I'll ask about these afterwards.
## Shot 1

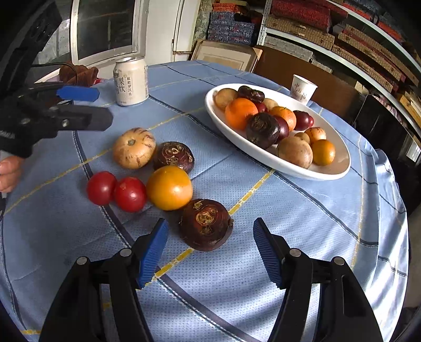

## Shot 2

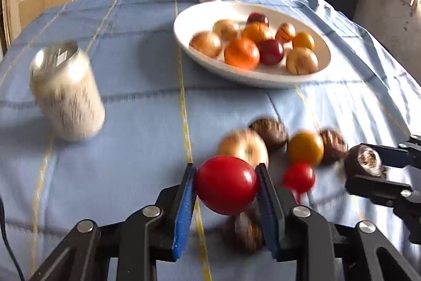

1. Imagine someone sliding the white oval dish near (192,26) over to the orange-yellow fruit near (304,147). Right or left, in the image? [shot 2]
right
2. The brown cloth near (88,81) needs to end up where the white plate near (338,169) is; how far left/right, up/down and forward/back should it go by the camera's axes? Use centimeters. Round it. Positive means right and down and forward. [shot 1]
[72, 42, -29]
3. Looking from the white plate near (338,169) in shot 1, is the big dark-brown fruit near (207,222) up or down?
down
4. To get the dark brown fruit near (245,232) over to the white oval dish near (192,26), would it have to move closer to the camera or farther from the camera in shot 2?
farther
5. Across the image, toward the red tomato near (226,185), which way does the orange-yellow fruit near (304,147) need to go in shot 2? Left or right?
left
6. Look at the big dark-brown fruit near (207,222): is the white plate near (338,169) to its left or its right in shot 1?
right
